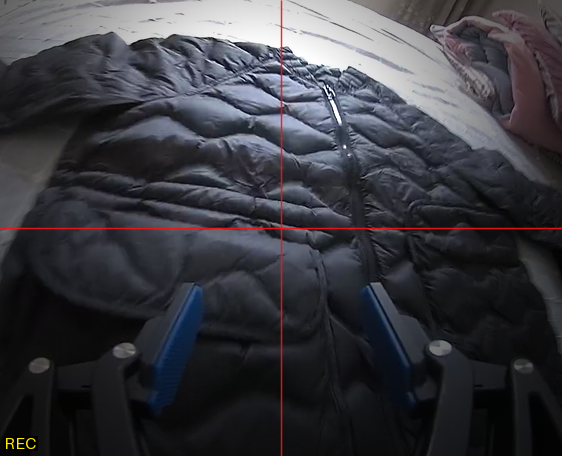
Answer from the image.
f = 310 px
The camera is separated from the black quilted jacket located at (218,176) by 24.9 centimeters.
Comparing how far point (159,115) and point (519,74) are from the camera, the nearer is point (159,115).
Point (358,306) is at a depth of 21.7 centimeters.
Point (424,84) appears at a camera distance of 66.8 centimeters.
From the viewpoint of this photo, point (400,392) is 7.1 centimeters away.
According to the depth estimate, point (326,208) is 26.4 centimeters from the camera.
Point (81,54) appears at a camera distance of 26.3 centimeters.
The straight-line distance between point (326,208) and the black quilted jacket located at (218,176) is 9.6 centimeters.
